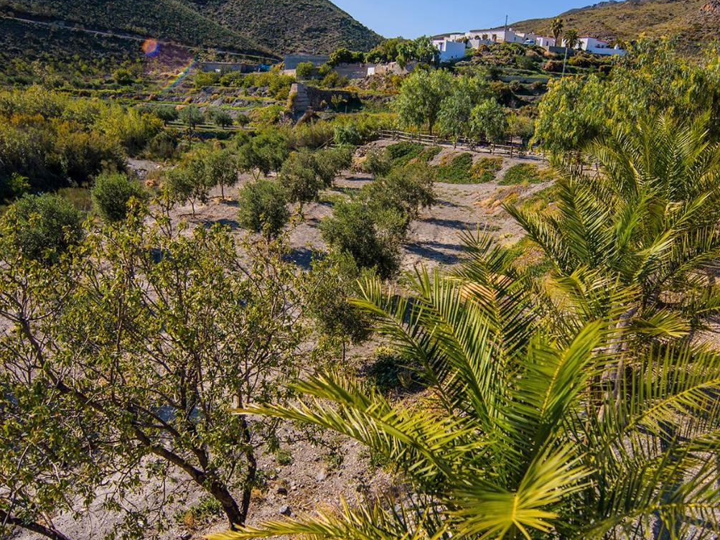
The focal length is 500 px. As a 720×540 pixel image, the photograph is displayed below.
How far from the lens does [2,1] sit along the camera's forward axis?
221 feet

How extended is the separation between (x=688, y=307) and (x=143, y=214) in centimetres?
685

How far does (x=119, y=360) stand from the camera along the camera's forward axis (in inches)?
213

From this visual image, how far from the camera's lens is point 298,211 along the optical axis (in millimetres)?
7342

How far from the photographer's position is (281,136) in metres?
40.8

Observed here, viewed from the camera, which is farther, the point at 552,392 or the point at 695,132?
the point at 695,132

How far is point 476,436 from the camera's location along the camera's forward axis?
10.8 feet

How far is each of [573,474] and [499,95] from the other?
6042 centimetres

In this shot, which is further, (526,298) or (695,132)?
(695,132)

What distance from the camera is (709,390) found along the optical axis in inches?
260

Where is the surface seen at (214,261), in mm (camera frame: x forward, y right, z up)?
(6366, -1809, 102)

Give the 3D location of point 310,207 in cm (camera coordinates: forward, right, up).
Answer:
(2597, -252, 322)

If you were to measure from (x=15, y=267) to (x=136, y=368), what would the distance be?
1.59 m

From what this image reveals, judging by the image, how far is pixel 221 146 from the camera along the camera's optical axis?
42681mm

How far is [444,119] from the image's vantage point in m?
35.7

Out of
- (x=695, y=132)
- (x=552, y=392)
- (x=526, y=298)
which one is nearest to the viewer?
(x=552, y=392)

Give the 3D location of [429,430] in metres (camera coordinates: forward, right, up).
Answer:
(2.87, 0.40, -0.92)

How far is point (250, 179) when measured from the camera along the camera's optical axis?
33.6 meters

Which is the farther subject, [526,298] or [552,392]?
[526,298]

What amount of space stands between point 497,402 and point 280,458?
5796 millimetres

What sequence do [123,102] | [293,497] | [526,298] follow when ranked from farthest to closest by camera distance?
[123,102] → [293,497] → [526,298]

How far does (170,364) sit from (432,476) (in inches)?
143

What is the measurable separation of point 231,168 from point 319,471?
21.9 metres
